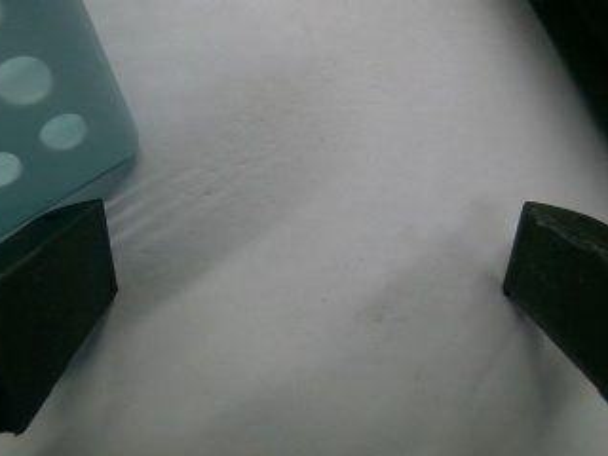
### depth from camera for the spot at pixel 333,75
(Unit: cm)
roughly 12.2 cm

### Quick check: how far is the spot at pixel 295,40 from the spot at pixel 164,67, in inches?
roughly 1.6 in

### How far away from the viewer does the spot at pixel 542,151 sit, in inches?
roughly 4.6 in

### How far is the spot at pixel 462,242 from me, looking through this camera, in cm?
roughly 10.3 cm

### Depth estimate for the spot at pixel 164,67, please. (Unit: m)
roughly 0.118 m

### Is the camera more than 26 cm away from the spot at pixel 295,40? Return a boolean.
false

